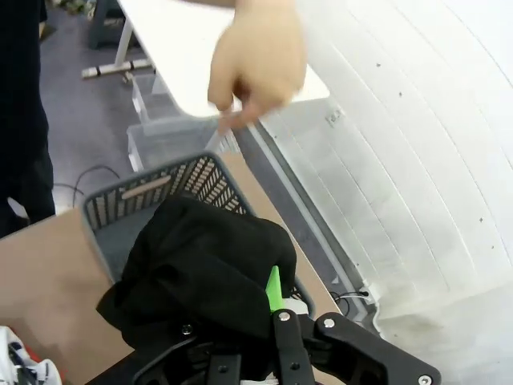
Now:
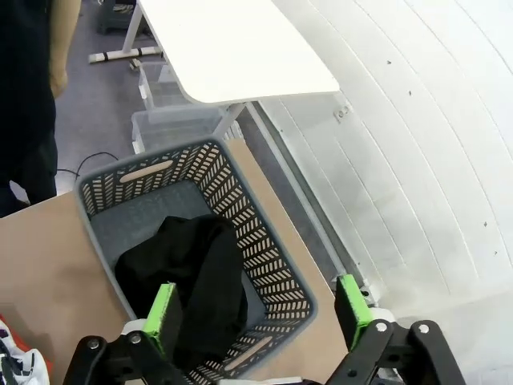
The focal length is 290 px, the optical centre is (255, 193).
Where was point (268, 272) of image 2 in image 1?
hidden
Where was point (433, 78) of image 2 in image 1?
[422, 78]
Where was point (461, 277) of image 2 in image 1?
[459, 273]
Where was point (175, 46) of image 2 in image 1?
[168, 61]
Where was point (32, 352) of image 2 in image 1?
[45, 362]
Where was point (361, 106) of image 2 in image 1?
[353, 109]
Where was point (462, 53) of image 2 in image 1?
[449, 52]
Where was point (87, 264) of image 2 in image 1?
[94, 277]
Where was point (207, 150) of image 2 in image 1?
[203, 164]
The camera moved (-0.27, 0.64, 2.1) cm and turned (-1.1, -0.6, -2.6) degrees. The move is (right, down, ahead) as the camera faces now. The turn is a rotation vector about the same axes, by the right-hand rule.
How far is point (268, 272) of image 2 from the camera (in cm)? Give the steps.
Same point in image 1: hidden, so can't triangulate
Estimated depth ≈ 44.1 cm
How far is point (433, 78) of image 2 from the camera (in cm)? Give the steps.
Same point in image 1: (422, 78)
Lens distortion: too large to triangulate
Estimated depth ≈ 107.0 cm
